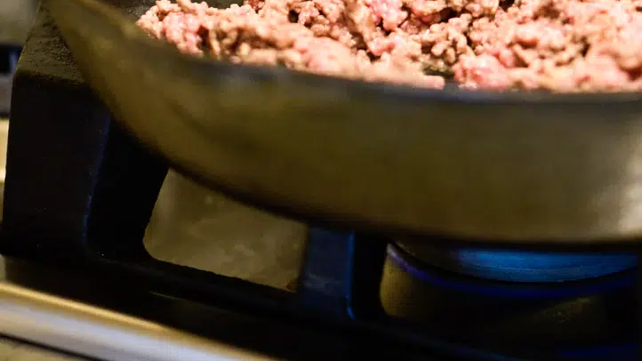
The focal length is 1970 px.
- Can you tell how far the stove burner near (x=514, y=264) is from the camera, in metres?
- I'd say 0.552 metres.
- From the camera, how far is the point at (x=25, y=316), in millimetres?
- Looks like 537 millimetres.
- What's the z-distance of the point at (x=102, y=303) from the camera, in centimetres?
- 53.6 centimetres from the camera.
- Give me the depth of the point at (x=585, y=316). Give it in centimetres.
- 54.5 centimetres or so.
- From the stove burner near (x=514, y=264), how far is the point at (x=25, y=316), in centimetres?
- It's about 13.5 centimetres.
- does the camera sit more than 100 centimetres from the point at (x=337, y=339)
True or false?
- false
